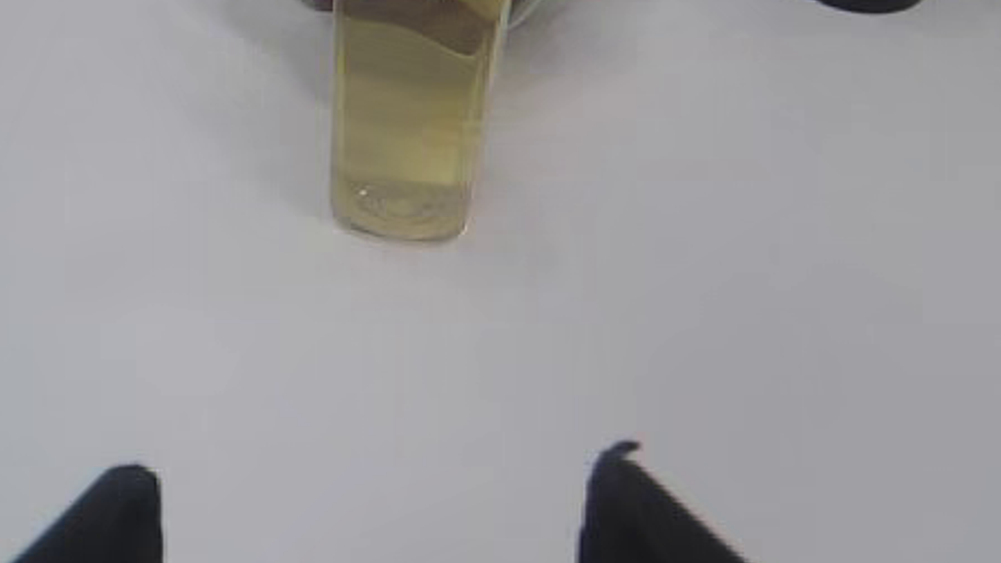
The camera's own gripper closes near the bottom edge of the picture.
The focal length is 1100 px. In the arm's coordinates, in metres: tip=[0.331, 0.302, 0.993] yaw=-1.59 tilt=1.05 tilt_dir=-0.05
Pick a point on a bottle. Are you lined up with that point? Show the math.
Bottle: at (416, 43)
Spot straight below the gripper: below the picture
Gap right in the picture: about 0.025 m
Gap up in the picture: about 0.235 m
Picture right, in the arm's axes = (cos(yaw), sin(yaw)) = (cos(-1.59), sin(-1.59)) = (-0.019, -1.000)
Picture up, in the arm's axes = (-sin(yaw), cos(yaw)) = (1.000, -0.019)
Move = gap right * picture right + gap up * picture up = 0.025 * (-0.019, -1.000) + 0.235 * (1.000, -0.019) = (0.235, -0.029) m
Goal = tip + move = (0.331, 0.302) + (0.235, -0.029) = (0.566, 0.273) m
Length of the move = sqrt(0.235^2 + (-0.029)^2) = 0.237 m
Lined up (within 0.02 m)? 0.237 >= 0.02, so no
